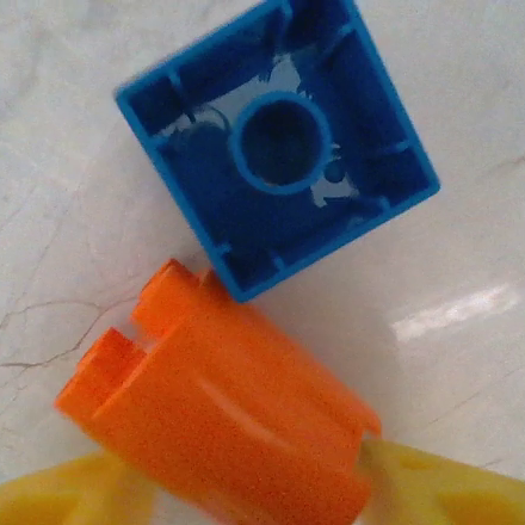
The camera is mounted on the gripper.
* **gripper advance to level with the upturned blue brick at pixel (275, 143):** 12 mm
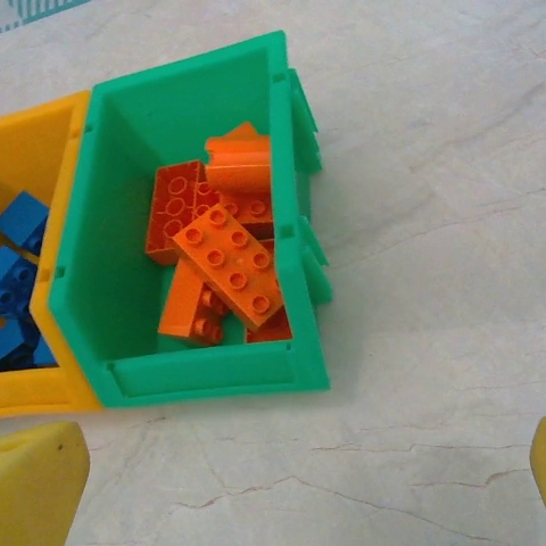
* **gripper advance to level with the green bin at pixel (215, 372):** 101 mm
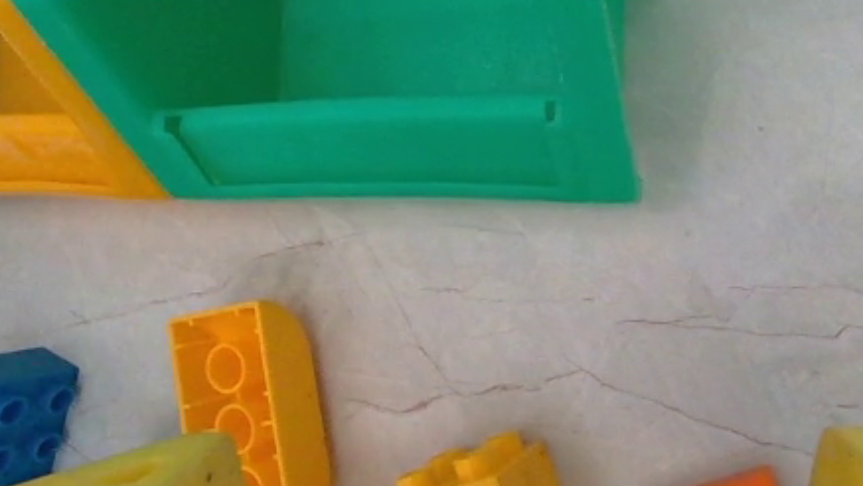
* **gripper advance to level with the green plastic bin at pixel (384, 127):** 84 mm
